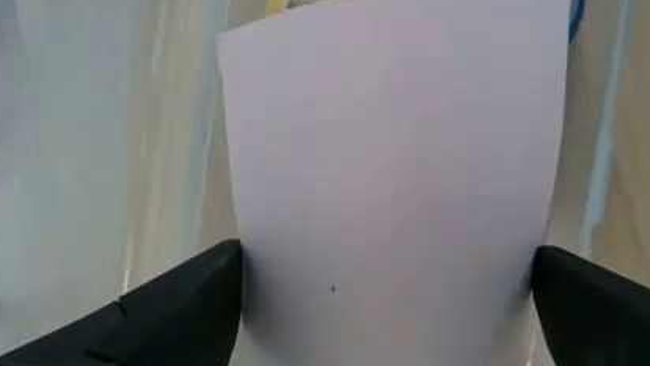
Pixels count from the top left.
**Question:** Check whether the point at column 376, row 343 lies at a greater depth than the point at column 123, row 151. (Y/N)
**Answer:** N

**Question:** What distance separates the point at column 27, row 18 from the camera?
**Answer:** about 254 mm

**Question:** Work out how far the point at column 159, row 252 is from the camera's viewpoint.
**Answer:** about 224 mm

